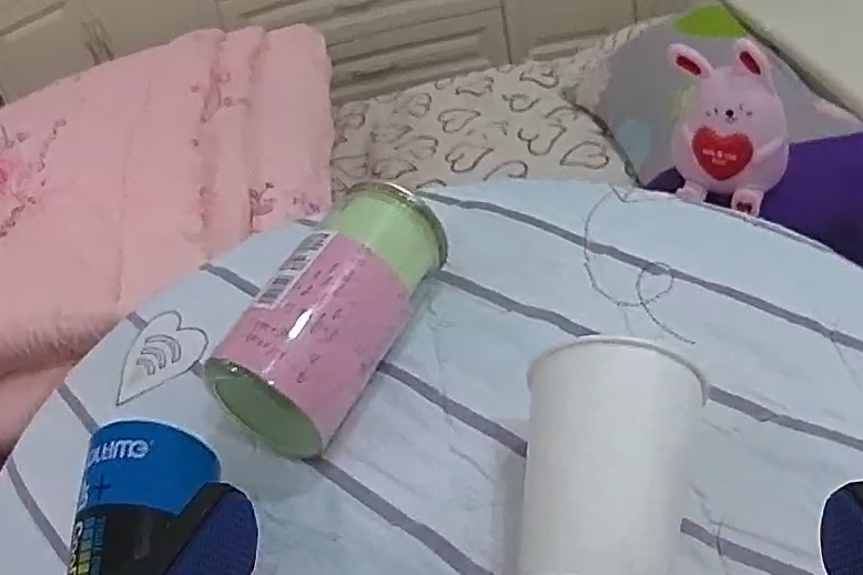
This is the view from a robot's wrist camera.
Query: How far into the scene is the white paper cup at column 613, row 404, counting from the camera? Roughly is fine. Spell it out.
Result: twenty-three centimetres
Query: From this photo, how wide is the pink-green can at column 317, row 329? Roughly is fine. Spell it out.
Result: six centimetres
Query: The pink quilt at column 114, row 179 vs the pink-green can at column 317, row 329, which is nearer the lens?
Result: the pink-green can
